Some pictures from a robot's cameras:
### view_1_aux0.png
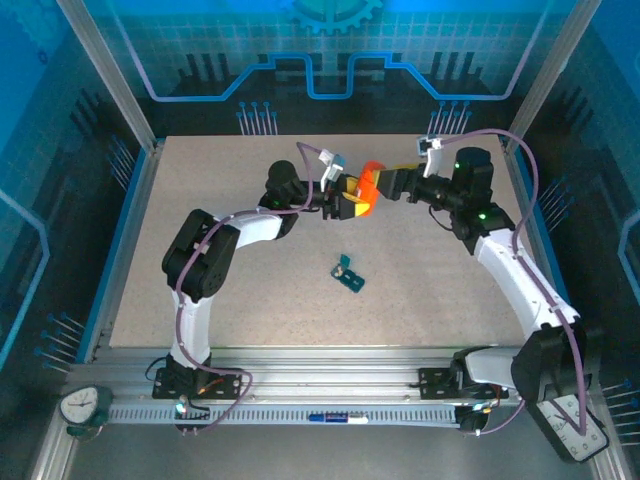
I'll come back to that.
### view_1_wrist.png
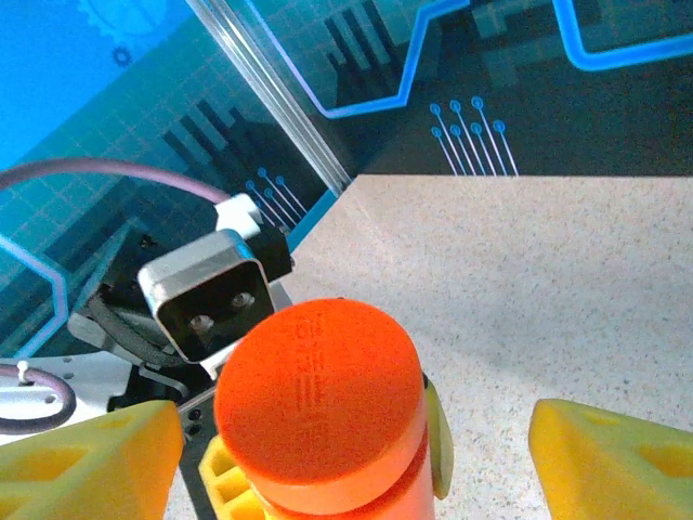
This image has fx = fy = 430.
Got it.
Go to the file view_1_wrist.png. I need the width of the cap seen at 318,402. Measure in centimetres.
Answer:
Roughly 4.5 cm.
